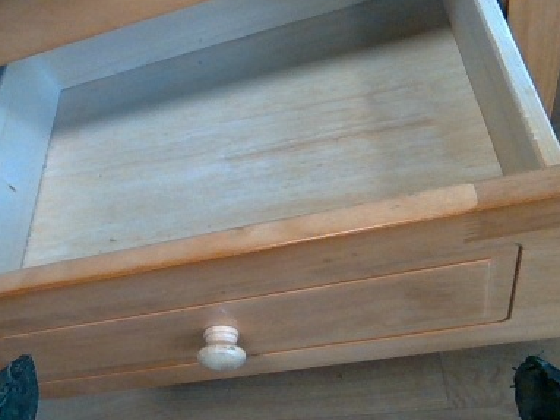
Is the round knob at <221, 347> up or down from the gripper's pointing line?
down
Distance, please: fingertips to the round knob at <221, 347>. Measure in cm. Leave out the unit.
19.7
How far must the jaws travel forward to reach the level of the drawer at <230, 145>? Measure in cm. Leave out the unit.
33.5
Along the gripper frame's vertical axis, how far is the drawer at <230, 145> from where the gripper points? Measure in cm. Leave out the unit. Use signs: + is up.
-8.7
